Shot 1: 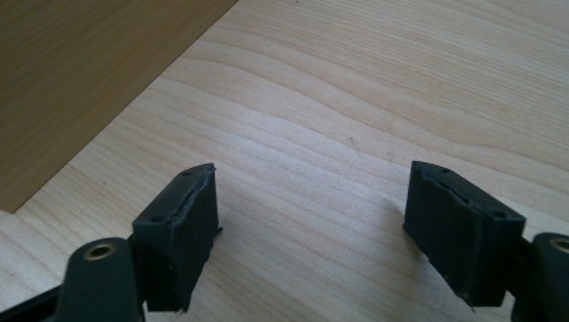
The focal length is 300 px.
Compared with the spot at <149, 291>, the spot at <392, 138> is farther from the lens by 60 millimetres.
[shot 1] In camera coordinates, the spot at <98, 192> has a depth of 110 millimetres.
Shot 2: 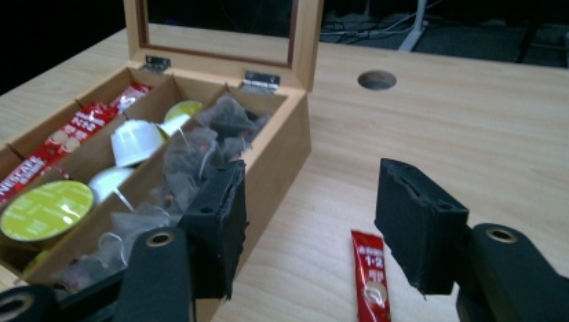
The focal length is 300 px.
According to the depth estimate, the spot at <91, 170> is 256 millimetres from the camera.
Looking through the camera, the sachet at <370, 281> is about 205 millimetres away.
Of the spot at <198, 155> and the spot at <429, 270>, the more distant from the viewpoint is the spot at <198, 155>.
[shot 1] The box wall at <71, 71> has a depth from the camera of 104 millimetres.
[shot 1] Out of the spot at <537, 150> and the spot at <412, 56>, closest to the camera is the spot at <537, 150>.
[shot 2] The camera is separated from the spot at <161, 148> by 231 millimetres.
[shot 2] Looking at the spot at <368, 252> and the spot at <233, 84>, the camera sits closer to the spot at <368, 252>.
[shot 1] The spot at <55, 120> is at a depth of 106 millimetres.
